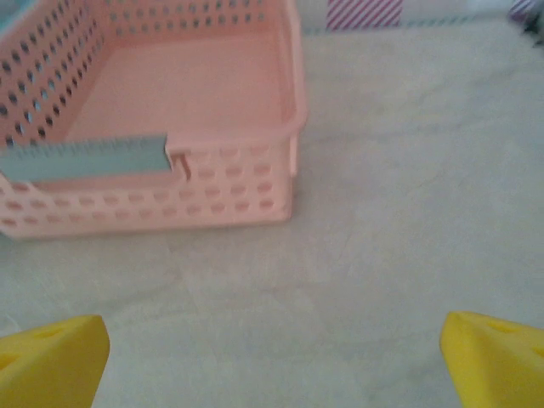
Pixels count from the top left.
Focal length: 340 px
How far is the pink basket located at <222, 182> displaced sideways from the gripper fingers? Probably 2.6 cm left.
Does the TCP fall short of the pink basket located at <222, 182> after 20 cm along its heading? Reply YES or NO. NO
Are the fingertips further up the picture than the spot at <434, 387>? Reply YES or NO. YES.
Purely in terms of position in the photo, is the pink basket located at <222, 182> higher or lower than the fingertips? In the photo, the pink basket located at <222, 182> appears higher than the fingertips.
